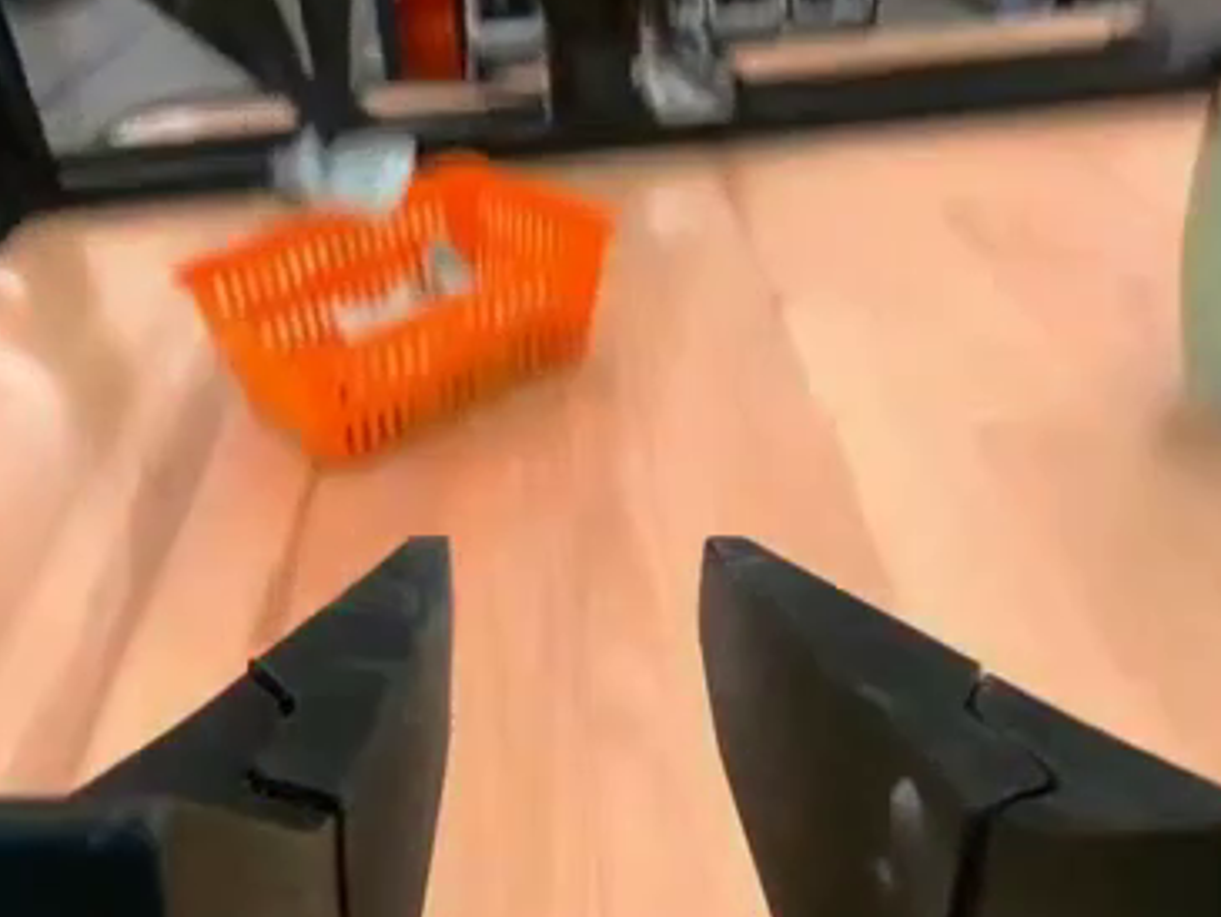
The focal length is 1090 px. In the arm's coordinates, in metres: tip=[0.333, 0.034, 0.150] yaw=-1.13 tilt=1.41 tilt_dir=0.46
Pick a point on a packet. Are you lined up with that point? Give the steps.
Packet: at (346, 172)
Going straight down, the gripper lands: below the picture
Gap right in the picture ≈ -0.065 m
Gap up in the picture ≈ 0.305 m
Picture right, in the arm's axes = (cos(yaw), sin(yaw)) = (cos(-1.13), sin(-1.13)) = (0.427, -0.904)
Picture up, in the arm's axes = (-sin(yaw), cos(yaw)) = (0.904, 0.427)
Move = gap right × picture right + gap up × picture up = -0.065 × (0.427, -0.904) + 0.305 × (0.904, 0.427) = (0.248, 0.189) m
Target = tip + move = (0.333, 0.034) + (0.248, 0.189) = (0.581, 0.223) m
Distance to move = √(0.248² + 0.189²) = 0.312 m
Lined up (within 0.02 m)? 0.312 ≥ 0.02, so no
